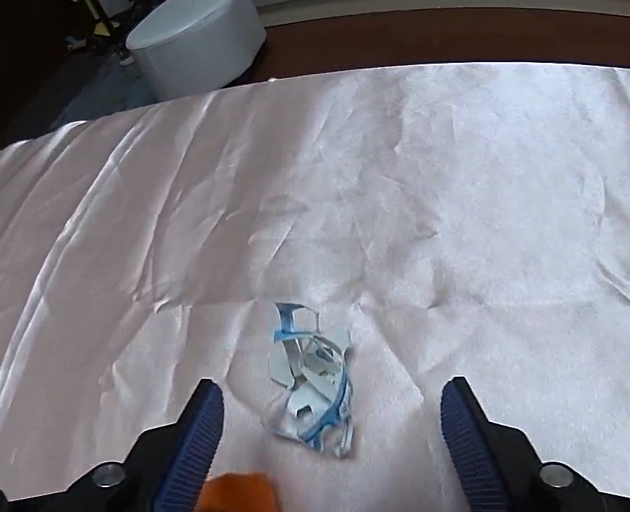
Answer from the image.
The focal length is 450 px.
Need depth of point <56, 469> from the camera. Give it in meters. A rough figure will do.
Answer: 0.16
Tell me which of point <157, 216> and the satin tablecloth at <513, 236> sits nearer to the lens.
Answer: satin tablecloth at <513, 236>
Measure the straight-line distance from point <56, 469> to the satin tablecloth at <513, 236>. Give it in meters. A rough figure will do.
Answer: 0.22
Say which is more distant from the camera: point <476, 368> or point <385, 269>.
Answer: point <385, 269>
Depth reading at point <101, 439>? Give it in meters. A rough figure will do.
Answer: 0.16
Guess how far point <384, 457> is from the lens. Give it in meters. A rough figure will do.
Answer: 0.13
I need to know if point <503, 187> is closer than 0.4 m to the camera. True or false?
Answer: true
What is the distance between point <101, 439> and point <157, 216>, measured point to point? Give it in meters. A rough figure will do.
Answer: 0.12
